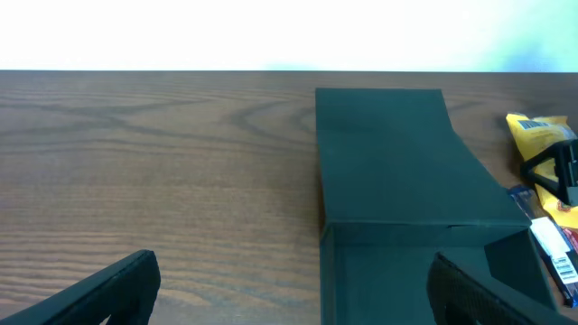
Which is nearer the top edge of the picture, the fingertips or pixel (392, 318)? The fingertips
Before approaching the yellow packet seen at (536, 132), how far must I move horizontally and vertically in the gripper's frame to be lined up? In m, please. Right: 0.322 metres and down: 0.059 metres
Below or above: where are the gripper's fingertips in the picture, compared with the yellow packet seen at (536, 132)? Below
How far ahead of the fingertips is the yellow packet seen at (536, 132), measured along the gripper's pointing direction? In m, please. Approximately 0.289 metres
